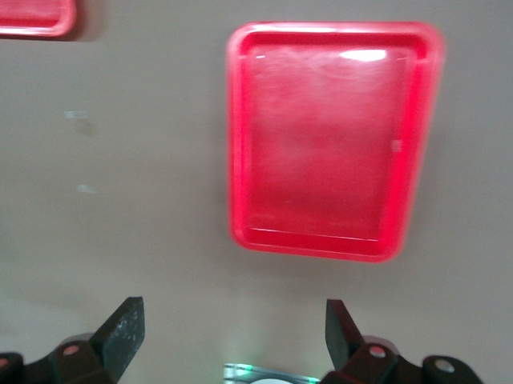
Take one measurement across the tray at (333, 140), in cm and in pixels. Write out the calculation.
Actual span ≈ 33.7 cm
Edge pixels: (335, 22), (335, 258)
Apparent span = 258 − 22 = 236 px
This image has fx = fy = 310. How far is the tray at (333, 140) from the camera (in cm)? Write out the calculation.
Distance = focal length × actual span ÷ apparent span = 310 × 33.7 ÷ 236 = 44.3 cm
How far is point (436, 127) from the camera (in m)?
0.427
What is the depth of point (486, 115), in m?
0.412
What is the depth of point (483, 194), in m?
0.448
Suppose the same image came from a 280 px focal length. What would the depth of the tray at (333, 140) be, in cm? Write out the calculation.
Distance = focal length × actual span ÷ apparent span = 280 × 33.7 ÷ 236 = 40.0 cm
